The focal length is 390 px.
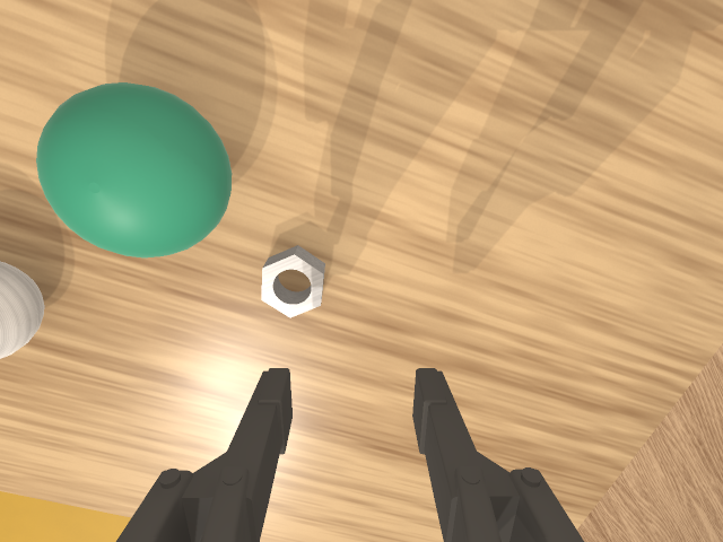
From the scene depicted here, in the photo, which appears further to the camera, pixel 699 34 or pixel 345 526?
pixel 345 526

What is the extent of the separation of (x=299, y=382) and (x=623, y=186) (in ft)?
0.576

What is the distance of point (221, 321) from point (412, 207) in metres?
0.104

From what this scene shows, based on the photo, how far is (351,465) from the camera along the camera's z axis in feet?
0.727

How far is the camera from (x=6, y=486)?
0.714ft

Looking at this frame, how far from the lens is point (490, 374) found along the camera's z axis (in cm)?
20.2

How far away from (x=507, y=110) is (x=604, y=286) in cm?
9.7

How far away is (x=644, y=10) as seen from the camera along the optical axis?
146mm

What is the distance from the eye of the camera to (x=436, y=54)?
0.149 meters

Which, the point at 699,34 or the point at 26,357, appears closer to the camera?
the point at 699,34

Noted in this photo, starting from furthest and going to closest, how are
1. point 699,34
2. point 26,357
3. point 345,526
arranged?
point 345,526
point 26,357
point 699,34

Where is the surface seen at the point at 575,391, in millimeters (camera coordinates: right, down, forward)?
(115, 64, 208)

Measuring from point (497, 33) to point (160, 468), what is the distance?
26.7 centimetres

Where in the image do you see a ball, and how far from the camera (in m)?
(133, 169), 0.108 m

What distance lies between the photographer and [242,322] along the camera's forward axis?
18.6cm

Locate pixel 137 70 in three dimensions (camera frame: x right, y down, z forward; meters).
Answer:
(-0.085, -0.076, 0.147)

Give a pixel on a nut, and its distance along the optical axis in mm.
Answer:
(286, 296), 175 mm

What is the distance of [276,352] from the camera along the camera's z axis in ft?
0.634

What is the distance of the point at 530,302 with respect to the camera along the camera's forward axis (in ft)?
0.617
